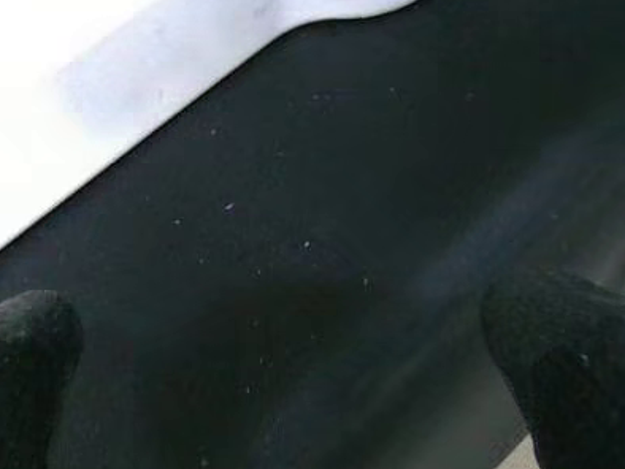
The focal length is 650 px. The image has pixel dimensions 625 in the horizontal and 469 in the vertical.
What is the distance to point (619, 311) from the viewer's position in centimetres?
8.0

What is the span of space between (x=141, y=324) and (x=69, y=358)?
0.179 feet

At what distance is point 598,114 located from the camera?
0.550ft

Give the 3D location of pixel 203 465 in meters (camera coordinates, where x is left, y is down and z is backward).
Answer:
(0.022, 0.047, -0.129)

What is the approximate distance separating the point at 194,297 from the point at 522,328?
7.8 centimetres

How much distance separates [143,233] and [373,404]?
0.066 meters

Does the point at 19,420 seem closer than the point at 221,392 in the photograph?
Yes

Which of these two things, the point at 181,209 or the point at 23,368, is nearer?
the point at 23,368

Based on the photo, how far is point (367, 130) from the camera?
0.167m

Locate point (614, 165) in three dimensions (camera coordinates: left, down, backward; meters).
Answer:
(-0.072, -0.017, -0.164)

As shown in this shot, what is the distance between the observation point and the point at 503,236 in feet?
0.502

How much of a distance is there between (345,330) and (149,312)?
0.145 ft

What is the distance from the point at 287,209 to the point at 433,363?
0.048 meters

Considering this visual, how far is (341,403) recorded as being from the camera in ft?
0.446

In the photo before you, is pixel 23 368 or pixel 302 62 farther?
pixel 302 62

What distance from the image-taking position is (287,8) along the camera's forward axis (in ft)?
0.570

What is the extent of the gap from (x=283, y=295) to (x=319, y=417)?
28 millimetres

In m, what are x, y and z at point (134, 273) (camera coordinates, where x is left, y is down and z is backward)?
(0.042, 0.009, -0.149)

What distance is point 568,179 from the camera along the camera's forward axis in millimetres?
160

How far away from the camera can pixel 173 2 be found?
149 millimetres

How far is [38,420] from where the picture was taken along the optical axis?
7.5 cm
